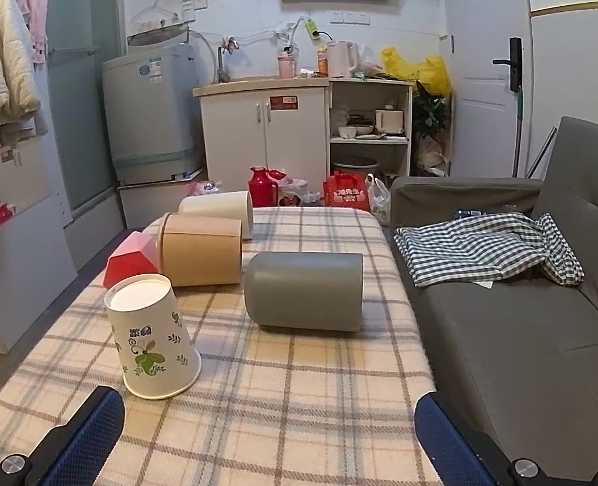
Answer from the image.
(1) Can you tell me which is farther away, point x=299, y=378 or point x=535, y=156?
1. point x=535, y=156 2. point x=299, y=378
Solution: 1. point x=535, y=156
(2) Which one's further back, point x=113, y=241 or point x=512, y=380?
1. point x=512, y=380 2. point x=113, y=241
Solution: 2. point x=113, y=241
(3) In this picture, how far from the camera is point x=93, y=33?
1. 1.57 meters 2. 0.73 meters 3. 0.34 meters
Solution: 1. 1.57 meters
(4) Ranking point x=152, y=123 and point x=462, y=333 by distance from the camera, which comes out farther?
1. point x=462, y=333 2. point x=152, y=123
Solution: 2. point x=152, y=123
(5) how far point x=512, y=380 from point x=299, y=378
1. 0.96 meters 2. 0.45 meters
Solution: 2. 0.45 meters
